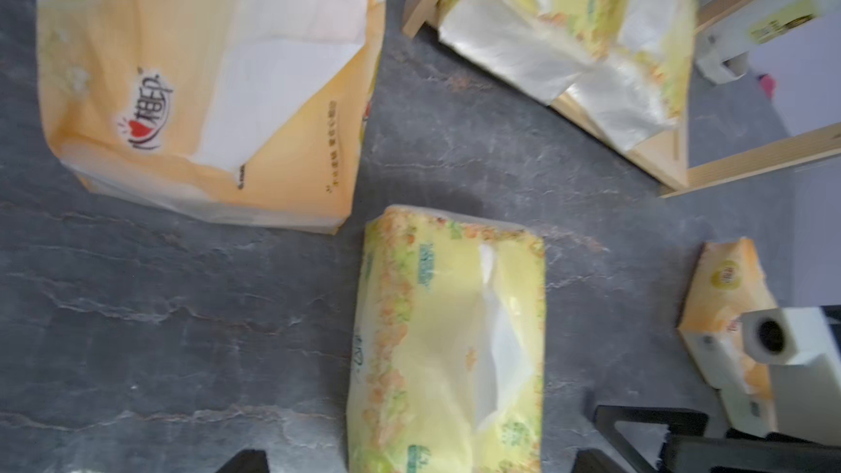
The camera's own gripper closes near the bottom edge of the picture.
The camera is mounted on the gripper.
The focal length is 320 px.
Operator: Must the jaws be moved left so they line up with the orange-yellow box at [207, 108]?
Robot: yes
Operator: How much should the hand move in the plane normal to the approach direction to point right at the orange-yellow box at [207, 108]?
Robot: 0.075 metres left; 0.088 metres up
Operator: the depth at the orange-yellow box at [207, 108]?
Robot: 0.118 metres
